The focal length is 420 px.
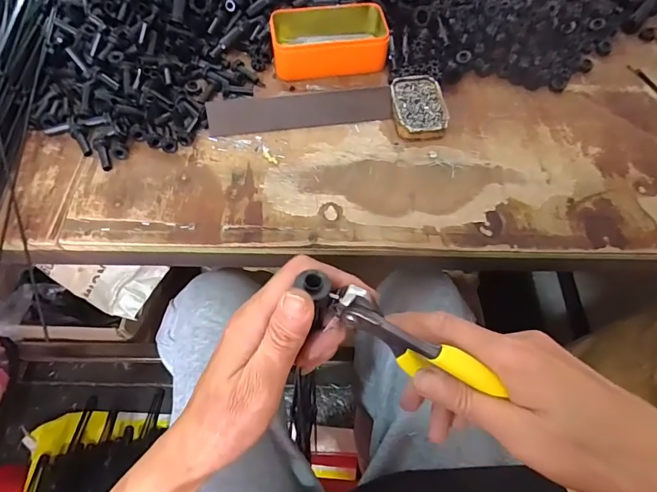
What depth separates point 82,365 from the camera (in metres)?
1.044

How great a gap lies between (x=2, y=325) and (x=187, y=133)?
2.371ft

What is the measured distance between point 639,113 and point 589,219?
0.600ft

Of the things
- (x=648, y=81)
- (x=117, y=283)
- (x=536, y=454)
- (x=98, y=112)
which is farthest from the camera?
(x=117, y=283)

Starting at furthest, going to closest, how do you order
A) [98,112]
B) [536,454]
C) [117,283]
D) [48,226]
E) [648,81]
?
1. [117,283]
2. [648,81]
3. [98,112]
4. [48,226]
5. [536,454]

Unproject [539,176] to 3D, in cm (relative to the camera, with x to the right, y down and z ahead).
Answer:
(23.9, -7.9, 47.5)

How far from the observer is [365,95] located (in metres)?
0.498

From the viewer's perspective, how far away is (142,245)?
0.428m

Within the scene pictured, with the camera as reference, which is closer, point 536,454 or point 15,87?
point 536,454

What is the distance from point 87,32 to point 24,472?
3.072 feet

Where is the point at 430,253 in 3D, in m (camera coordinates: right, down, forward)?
(0.107, 0.007, 0.440)

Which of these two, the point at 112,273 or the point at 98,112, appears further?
the point at 112,273

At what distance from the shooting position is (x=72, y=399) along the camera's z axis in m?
1.029

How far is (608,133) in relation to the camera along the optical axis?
1.643 ft

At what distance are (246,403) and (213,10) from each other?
1.702 ft

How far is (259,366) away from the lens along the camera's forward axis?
21.4 centimetres

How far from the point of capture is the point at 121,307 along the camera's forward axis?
85.0cm

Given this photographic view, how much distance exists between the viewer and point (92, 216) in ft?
1.435

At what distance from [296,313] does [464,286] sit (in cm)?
100.7

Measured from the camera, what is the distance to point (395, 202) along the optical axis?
18.03 inches

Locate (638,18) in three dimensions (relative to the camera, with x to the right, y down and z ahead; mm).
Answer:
(423, -311, 572)

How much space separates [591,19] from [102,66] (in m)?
0.633

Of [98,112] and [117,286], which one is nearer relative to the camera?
[98,112]
